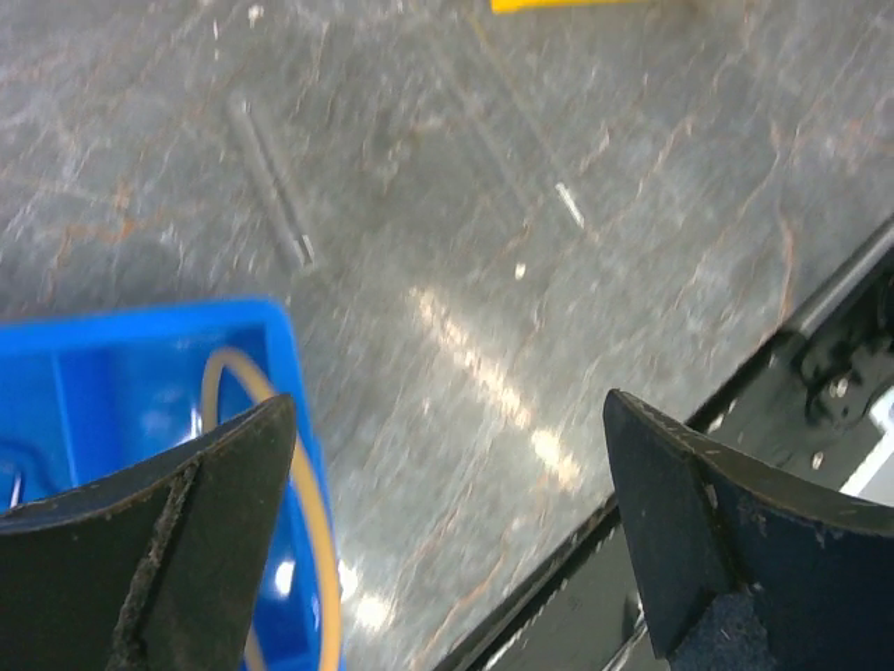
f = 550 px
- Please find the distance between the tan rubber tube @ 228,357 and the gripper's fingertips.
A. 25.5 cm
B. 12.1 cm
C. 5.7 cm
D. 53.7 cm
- B. 12.1 cm
